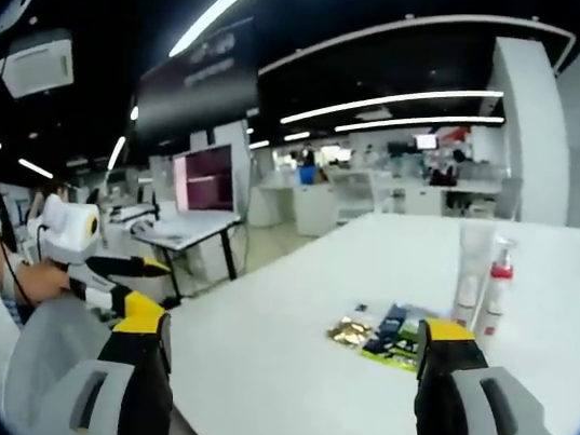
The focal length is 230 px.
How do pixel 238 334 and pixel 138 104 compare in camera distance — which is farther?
pixel 138 104

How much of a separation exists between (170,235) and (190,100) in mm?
437

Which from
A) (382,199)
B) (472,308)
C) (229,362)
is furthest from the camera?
(382,199)

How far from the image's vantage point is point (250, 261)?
263.9 cm

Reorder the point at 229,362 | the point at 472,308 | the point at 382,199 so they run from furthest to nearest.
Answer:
the point at 382,199 > the point at 229,362 > the point at 472,308

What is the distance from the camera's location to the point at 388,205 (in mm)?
2201

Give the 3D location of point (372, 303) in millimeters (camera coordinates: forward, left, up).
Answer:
(417, -165, -174)

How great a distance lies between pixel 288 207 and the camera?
3.870 meters

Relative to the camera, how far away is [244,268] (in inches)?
96.92

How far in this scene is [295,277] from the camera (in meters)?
0.575

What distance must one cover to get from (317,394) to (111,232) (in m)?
1.795

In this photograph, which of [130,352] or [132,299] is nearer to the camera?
[130,352]

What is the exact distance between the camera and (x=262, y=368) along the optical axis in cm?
28.3

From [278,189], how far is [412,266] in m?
3.226

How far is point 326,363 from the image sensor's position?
0.933 feet

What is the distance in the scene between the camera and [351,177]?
2.122 metres

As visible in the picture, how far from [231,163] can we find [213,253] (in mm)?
1628

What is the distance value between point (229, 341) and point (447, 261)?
1.897 feet

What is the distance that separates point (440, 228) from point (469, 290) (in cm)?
68.3

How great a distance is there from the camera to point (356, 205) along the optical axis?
85.37 inches

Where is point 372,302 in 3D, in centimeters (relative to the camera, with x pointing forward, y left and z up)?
(41.9, -16.6, -17.3)

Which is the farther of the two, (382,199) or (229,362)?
(382,199)

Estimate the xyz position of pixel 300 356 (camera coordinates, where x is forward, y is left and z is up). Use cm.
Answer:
(30.4, -1.6, -21.4)
